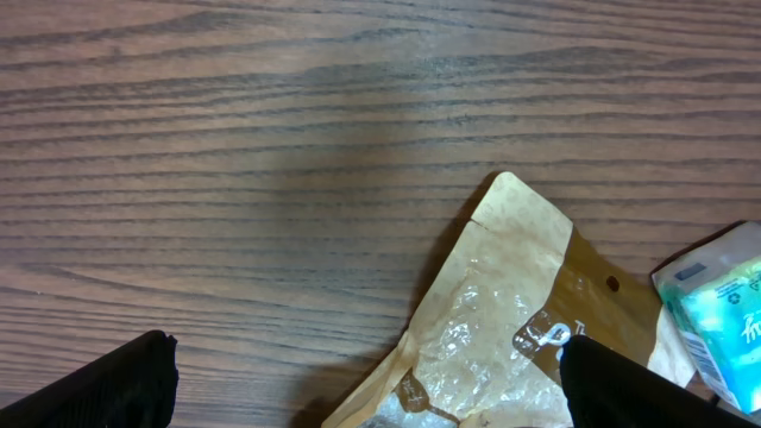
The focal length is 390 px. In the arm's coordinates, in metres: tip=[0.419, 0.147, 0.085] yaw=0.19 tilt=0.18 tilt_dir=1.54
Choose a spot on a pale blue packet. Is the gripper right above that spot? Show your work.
Pale blue packet: at (709, 281)
Going straight down, the gripper lands at: (370, 238)
Offset right in the image ~ 0.144 m
Offset up in the image ~ -0.011 m
Image right, in the arm's axes = (cos(yaw), sin(yaw)) = (cos(0.19), sin(0.19)) = (0.982, 0.189)
Image up, in the arm's axes = (-sin(yaw), cos(yaw)) = (-0.189, 0.982)
Move = offset right * image right + offset up * image up = 0.144 * (0.982, 0.189) + (-0.011) * (-0.189, 0.982) = (0.143, 0.016) m
Goal = tip + move = (0.419, 0.147) + (0.143, 0.016) = (0.562, 0.163) m
Length of the move = sqrt(0.143**2 + 0.016**2) = 0.144 m
Lined up (within 0.02 m)? 0.144 >= 0.02, so no
